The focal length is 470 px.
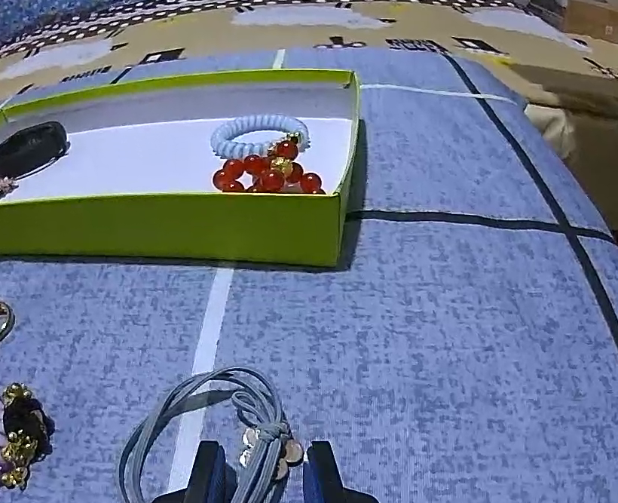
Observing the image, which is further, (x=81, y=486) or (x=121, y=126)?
(x=121, y=126)

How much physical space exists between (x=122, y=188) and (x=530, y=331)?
0.211 m

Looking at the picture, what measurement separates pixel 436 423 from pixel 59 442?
4.71 inches

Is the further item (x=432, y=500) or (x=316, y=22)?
(x=316, y=22)

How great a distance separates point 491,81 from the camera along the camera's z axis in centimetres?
36.3

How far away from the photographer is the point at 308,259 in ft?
0.592

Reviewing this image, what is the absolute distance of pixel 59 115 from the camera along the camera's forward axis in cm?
31.2

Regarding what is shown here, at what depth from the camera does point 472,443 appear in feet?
0.402

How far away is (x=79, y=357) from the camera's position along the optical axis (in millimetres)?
152

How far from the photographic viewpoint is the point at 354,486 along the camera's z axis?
11.4 centimetres

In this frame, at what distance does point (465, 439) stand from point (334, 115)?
0.728 feet

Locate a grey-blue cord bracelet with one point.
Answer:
(182, 416)

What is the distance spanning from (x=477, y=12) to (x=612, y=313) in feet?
3.672

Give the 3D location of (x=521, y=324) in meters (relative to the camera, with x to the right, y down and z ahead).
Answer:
(0.079, 0.024, 0.158)

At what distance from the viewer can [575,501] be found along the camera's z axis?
0.345 ft

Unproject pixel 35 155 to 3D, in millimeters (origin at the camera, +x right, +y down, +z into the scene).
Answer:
(-177, -71, 266)

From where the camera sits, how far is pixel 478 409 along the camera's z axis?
132 mm

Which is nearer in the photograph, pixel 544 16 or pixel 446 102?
pixel 446 102
